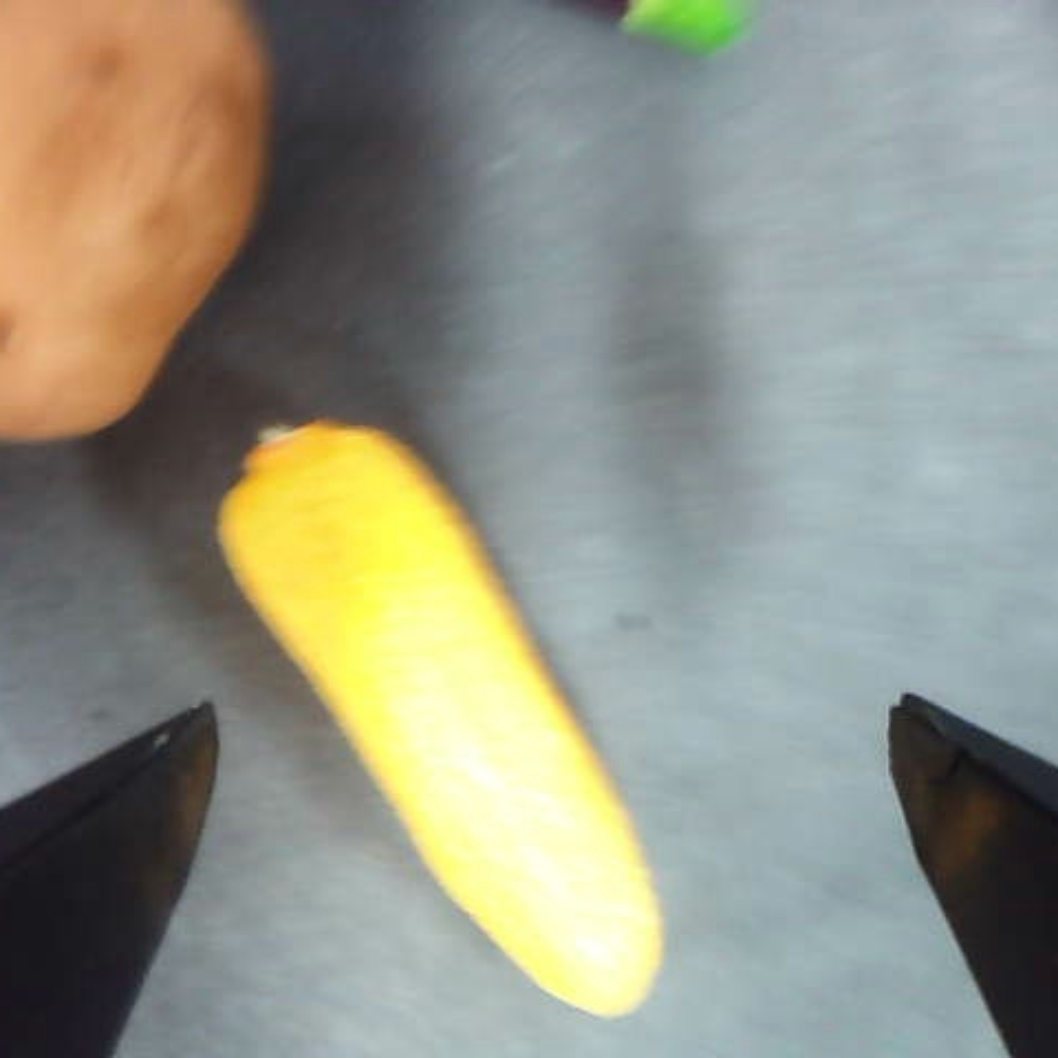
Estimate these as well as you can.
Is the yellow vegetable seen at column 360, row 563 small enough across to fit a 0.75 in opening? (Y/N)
N
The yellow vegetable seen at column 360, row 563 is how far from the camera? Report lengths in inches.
Approximately 7.5 in.
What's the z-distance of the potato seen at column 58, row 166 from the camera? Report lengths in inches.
That's 6.8 in.
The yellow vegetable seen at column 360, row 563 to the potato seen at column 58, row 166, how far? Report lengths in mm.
Close to 85 mm.
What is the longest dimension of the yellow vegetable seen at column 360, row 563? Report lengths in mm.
close to 135 mm
